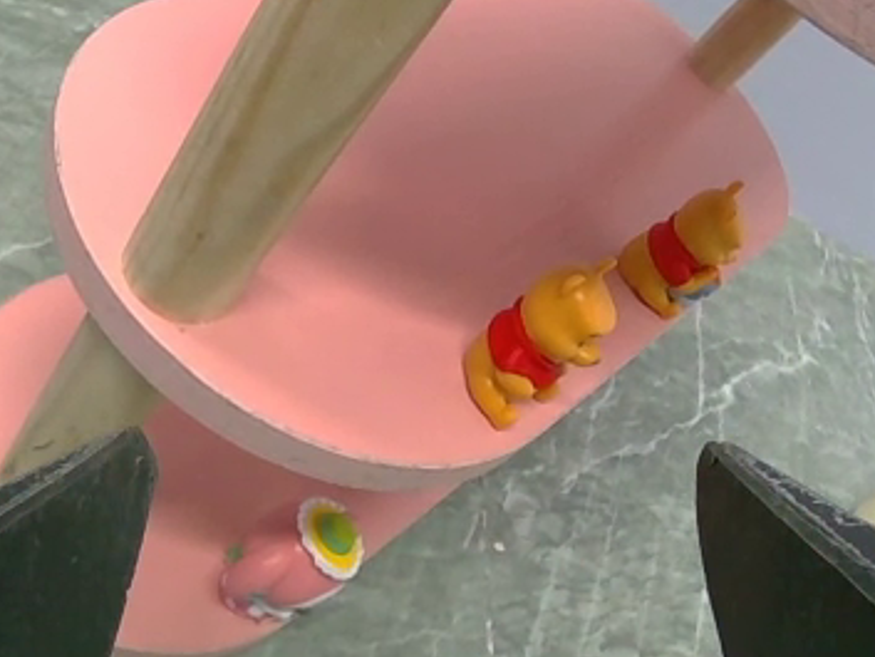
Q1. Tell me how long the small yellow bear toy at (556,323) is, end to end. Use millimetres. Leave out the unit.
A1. 49

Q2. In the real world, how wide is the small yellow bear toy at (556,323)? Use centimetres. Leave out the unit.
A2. 2.2

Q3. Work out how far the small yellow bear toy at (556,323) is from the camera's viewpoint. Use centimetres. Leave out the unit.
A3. 25.9

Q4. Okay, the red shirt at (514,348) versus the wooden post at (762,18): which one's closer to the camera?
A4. red shirt

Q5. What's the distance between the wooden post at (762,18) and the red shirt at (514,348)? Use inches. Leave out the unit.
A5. 11.9

